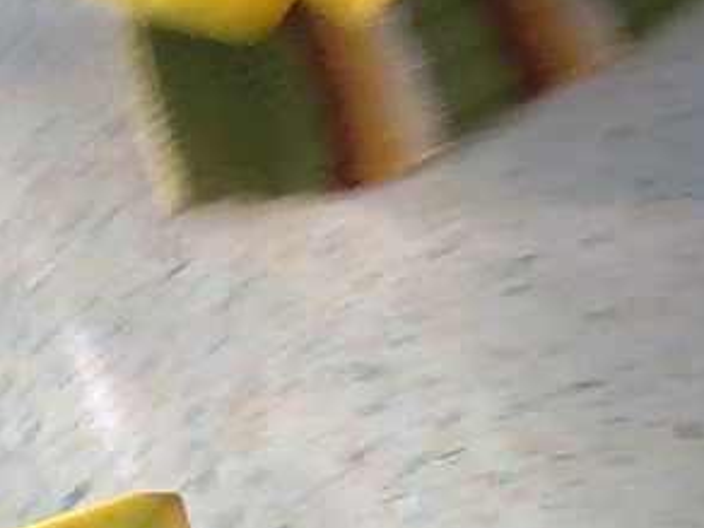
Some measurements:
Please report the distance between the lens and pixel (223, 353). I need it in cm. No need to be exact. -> Roughly 22 cm from the viewpoint.
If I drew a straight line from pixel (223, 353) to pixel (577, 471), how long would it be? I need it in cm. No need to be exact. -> About 8 cm.
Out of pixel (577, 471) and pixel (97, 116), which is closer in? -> Looks like pixel (577, 471).
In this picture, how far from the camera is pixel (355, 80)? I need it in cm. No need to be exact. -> Roughly 22 cm from the viewpoint.
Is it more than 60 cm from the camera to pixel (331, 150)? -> no
